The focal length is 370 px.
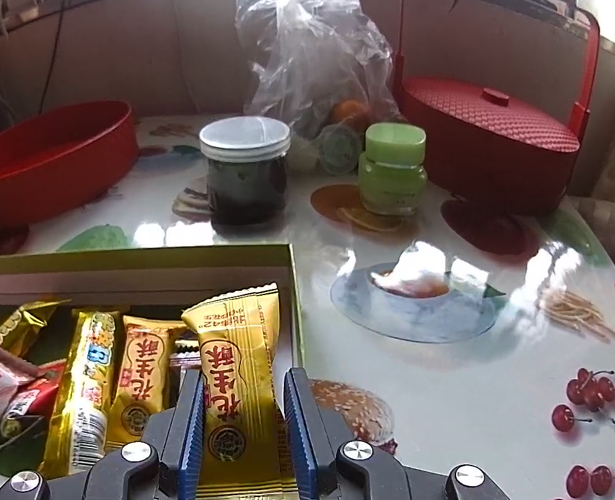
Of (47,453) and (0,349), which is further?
(0,349)

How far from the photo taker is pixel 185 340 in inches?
6.71

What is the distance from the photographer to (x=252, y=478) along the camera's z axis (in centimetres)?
9.7

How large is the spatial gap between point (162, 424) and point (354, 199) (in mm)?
261

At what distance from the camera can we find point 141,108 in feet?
1.614

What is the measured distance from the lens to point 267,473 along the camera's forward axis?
3.88 inches

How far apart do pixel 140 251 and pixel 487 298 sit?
223 millimetres

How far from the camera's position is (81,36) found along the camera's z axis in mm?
417

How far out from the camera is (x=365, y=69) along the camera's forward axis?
32.4cm

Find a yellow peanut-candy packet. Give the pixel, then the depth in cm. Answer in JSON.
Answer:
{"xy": [240, 392], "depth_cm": 10.7}

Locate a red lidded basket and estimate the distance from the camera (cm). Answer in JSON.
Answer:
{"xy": [491, 144], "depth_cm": 29.4}

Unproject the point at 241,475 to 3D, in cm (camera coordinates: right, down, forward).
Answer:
(-1.8, 6.8, 9.7)

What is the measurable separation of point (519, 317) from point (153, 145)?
0.408m

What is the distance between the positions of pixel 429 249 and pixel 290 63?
0.197 metres

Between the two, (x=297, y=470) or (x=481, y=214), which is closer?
(x=297, y=470)

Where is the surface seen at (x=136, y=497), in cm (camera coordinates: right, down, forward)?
(-3.4, 5.2, 5.9)

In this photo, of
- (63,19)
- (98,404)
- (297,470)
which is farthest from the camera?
(63,19)

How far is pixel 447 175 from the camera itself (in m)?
0.336

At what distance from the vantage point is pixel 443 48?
440mm
